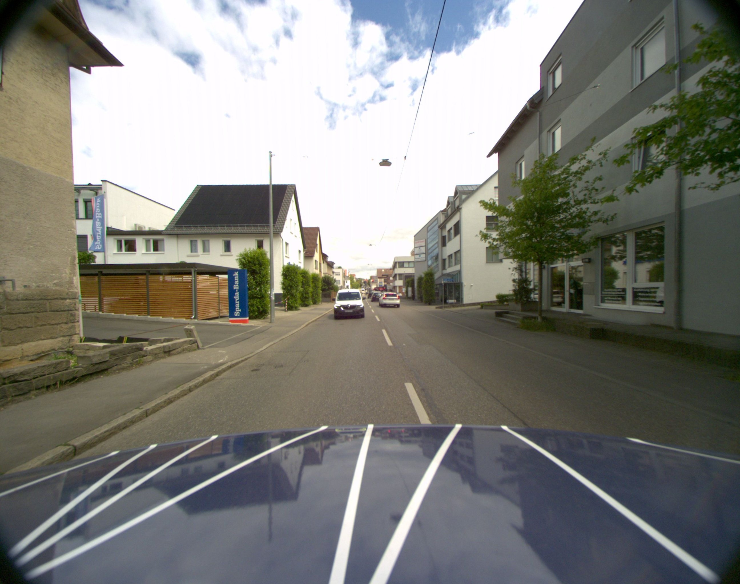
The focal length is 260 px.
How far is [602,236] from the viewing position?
31.1 feet

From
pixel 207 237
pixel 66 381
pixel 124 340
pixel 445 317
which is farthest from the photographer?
pixel 207 237

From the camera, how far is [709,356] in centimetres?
507

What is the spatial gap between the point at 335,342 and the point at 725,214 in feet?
34.0

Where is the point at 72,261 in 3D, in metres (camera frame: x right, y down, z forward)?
(-7.66, -0.86, 6.65)

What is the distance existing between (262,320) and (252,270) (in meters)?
2.63

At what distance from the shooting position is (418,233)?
129 ft

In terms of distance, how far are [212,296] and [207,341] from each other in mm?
5079

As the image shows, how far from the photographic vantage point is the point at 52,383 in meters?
3.85

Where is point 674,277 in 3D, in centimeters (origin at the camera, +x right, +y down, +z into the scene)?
(831, -49, 713)

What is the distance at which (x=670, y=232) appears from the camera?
7201 mm

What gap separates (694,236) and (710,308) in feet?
6.11

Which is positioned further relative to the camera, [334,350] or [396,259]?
[396,259]

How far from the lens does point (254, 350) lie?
7.74m

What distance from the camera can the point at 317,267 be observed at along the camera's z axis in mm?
43052

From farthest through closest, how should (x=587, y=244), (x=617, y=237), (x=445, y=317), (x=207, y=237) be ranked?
1. (x=207, y=237)
2. (x=445, y=317)
3. (x=587, y=244)
4. (x=617, y=237)

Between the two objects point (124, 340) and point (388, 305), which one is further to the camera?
point (388, 305)

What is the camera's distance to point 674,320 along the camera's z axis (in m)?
7.14

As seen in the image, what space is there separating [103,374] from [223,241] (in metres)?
22.5

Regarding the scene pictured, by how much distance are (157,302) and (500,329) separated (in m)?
15.0

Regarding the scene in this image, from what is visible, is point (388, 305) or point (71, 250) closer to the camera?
point (71, 250)

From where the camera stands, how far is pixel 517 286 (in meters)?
13.1

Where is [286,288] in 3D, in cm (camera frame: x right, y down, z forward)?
(-651, -51, 1995)
